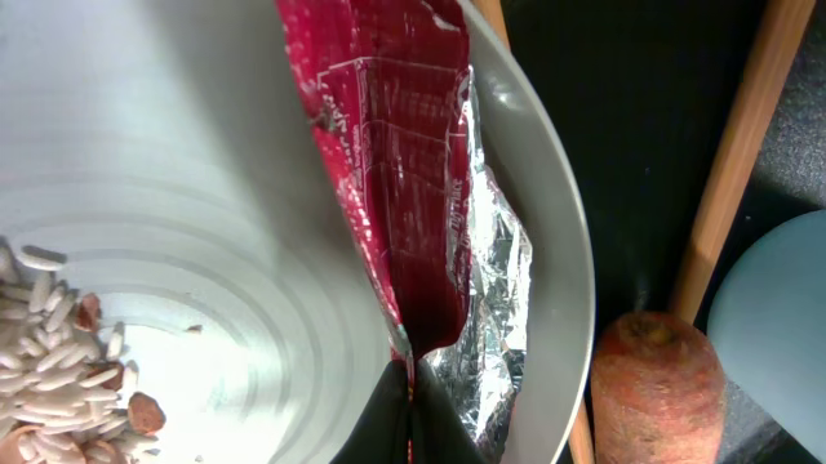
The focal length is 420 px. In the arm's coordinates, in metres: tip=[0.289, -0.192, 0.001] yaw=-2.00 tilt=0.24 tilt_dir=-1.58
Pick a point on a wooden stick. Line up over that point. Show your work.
Wooden stick: at (724, 200)
Where the gripper would land: (403, 359)
Gap right in the picture ~ 0.081 m
Gap up in the picture ~ 0.038 m
Picture right, in the arm's axes = (cos(yaw), sin(yaw)) = (cos(-2.00), sin(-2.00)) = (-0.416, -0.909)
Picture up, in the arm's axes = (-sin(yaw), cos(yaw)) = (0.909, -0.416)
Move = gap right * picture right + gap up * picture up = 0.081 * (-0.416, -0.909) + 0.038 * (0.909, -0.416) = (0.001, -0.089) m
Target = tip + move = (0.289, -0.192) + (0.001, -0.089) = (0.290, -0.281) m
Distance to move = sqrt(0.001**2 + (-0.089)**2) = 0.089 m
Lined up to begin with (within 0.02 m)? 0.089 >= 0.02, so no
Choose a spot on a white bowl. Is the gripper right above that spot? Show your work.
White bowl: at (164, 184)
Where the gripper would land: (403, 359)
Gap right in the picture ~ -0.044 m
Gap up in the picture ~ 0.047 m
Picture right, in the arm's axes = (cos(yaw), sin(yaw)) = (cos(-2.00), sin(-2.00)) = (-0.416, -0.909)
Picture up, in the arm's axes = (-sin(yaw), cos(yaw)) = (0.909, -0.416)
Move = gap right * picture right + gap up * picture up = -0.044 * (-0.416, -0.909) + 0.047 * (0.909, -0.416) = (0.061, 0.020) m
Target = tip + move = (0.289, -0.192) + (0.061, 0.020) = (0.350, -0.172) m
Distance to move = sqrt(0.061**2 + 0.020**2) = 0.064 m
Lined up (within 0.02 m)? 0.064 >= 0.02, so no
